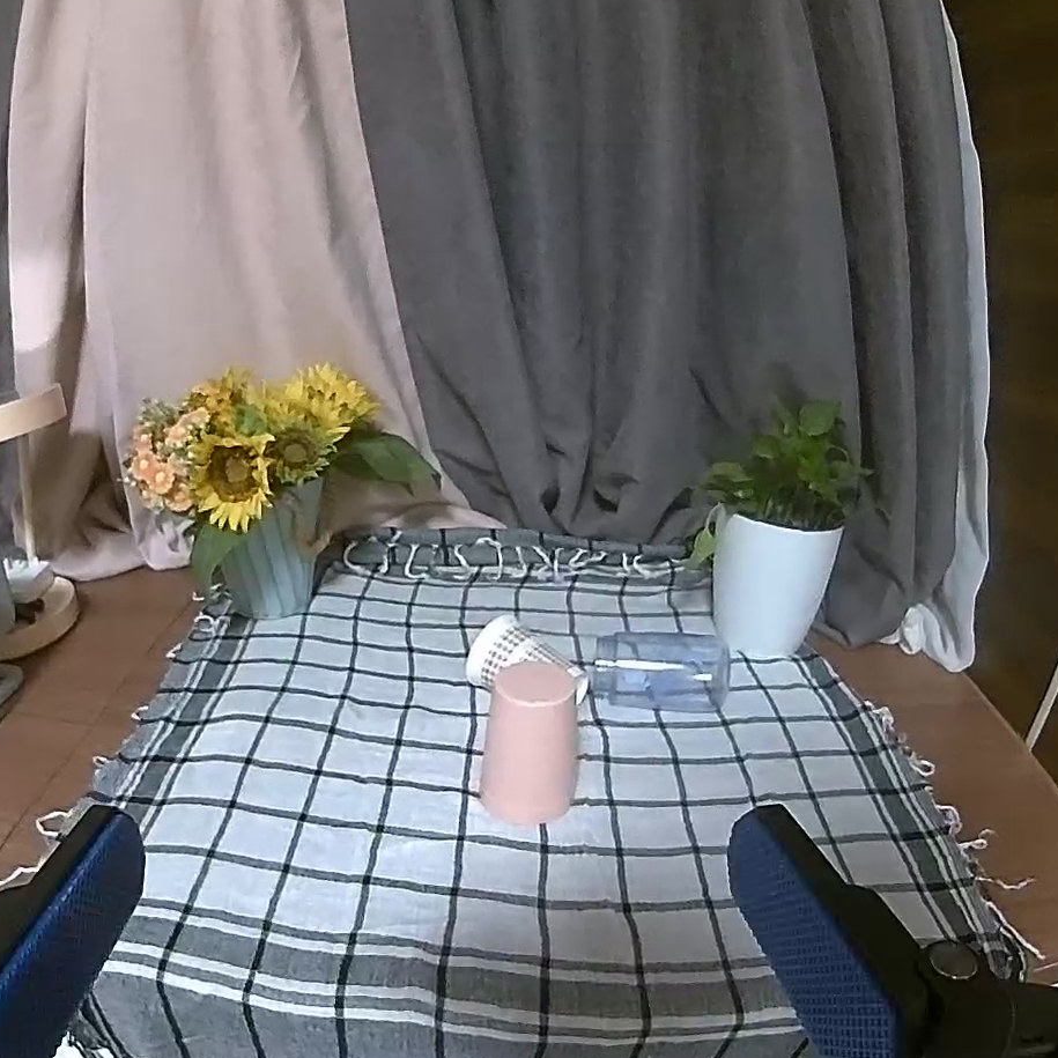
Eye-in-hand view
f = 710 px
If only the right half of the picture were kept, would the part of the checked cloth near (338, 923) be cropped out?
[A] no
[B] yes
B

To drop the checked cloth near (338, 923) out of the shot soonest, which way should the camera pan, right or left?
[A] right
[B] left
A

